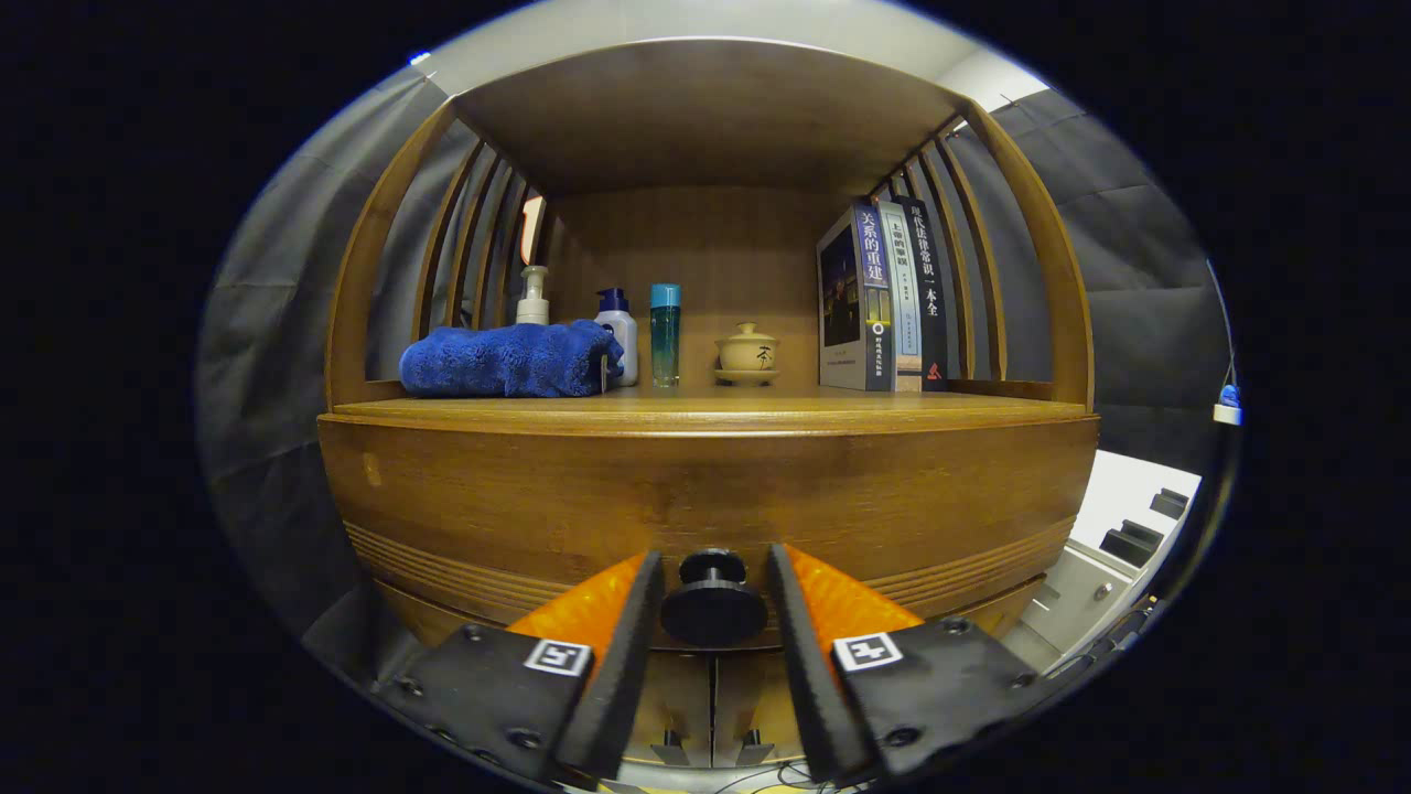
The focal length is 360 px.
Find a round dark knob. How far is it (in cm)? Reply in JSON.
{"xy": [713, 603], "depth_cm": 11.8}
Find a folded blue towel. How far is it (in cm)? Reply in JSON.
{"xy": [507, 358], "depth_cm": 24.0}
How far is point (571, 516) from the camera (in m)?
0.15
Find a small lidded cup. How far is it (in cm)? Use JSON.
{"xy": [747, 353], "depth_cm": 45.4}
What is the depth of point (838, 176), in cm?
46.4
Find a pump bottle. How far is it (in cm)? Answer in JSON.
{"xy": [532, 299], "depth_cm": 44.5}
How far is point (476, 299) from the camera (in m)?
0.36
